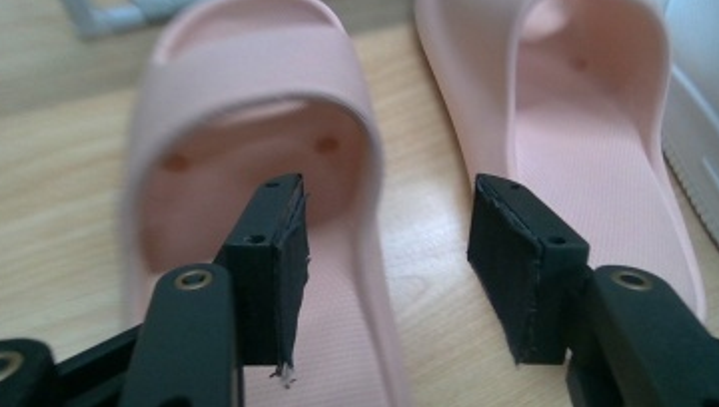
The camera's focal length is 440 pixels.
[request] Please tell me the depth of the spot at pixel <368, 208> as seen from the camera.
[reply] around 20.5 centimetres
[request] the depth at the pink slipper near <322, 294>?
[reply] around 18.3 centimetres
